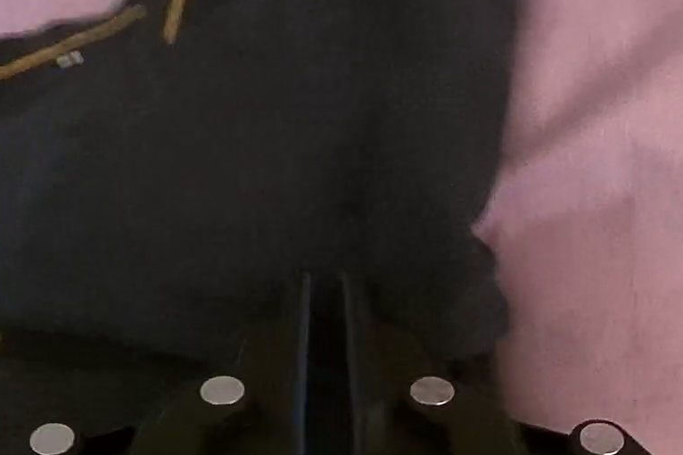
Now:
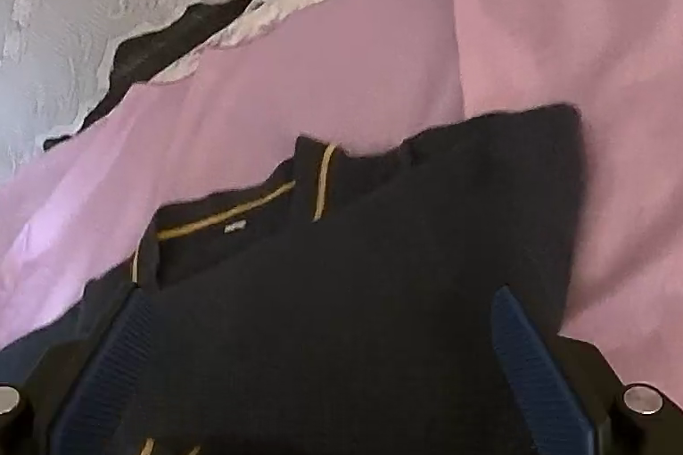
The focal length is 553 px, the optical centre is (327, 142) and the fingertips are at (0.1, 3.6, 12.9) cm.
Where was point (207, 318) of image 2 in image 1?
[20, 163]
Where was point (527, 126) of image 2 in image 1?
out of view
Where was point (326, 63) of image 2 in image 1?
out of view
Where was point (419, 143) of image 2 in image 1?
out of view
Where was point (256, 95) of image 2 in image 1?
out of view
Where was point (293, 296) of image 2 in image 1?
[123, 130]
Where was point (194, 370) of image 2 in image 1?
out of view
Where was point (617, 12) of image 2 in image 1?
out of view
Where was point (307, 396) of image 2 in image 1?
[129, 260]
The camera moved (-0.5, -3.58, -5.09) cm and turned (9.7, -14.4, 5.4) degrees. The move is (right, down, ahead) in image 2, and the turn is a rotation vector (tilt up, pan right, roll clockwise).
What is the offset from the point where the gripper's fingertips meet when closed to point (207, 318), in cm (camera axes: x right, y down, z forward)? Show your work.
In image 1: (20, 163)
Lens distortion: too large to triangulate
Depth by eye ≈ 26.9 cm
Right of the camera ≈ -6.2 cm
Down from the camera ≈ 9.0 cm
From the fingertips = (right, down, depth) - fingertips = (-6.2, 9.0, 26.9) - (0.1, 3.6, 12.9) = (-6.3, 5.4, 14.0) cm
Between the fingers? no
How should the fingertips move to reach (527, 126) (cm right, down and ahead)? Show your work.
In image 1: out of view, so can't triangulate
Depth by eye ≈ 20.4 cm
Right of the camera ≈ 7.7 cm
Down from the camera ≈ -0.6 cm
From the fingertips = (right, down, depth) - fingertips = (7.7, -0.6, 20.4) - (0.1, 3.6, 12.9) = (7.6, -4.2, 7.5) cm
Between the fingers? no
